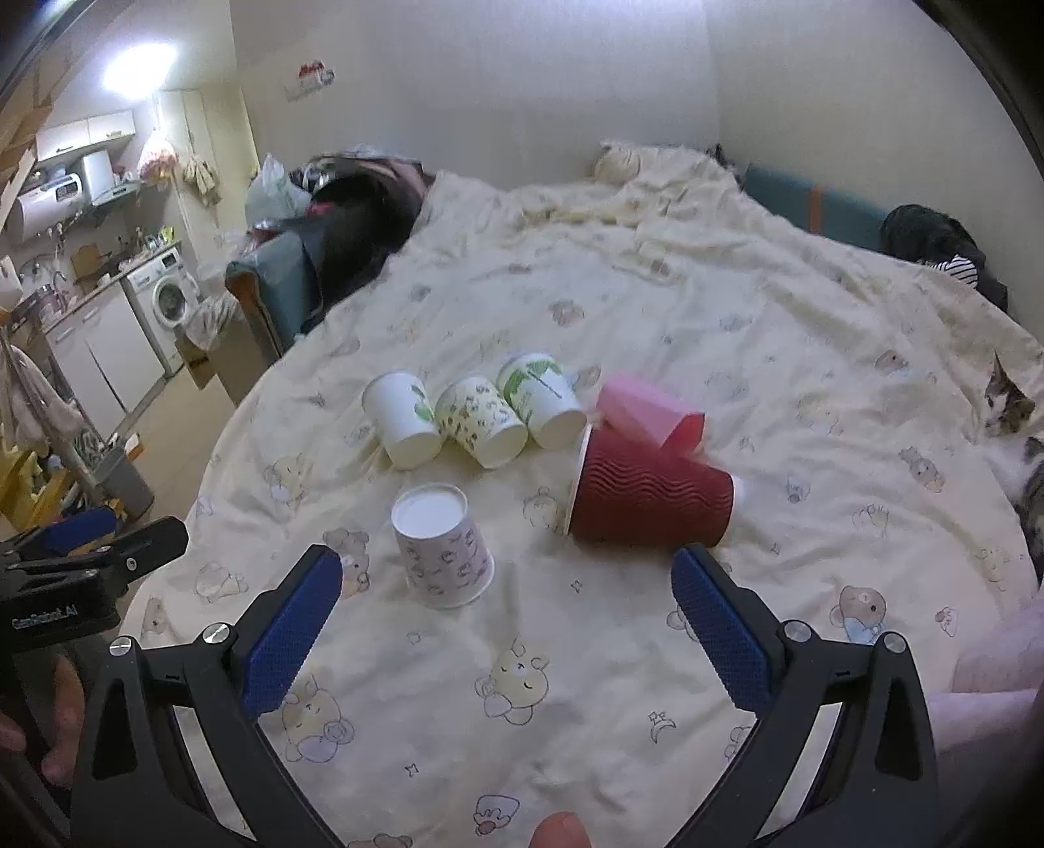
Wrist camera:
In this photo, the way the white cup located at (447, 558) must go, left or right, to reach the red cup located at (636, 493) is right.
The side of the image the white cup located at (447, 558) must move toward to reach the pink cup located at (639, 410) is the right.
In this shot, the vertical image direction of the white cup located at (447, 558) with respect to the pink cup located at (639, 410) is down.
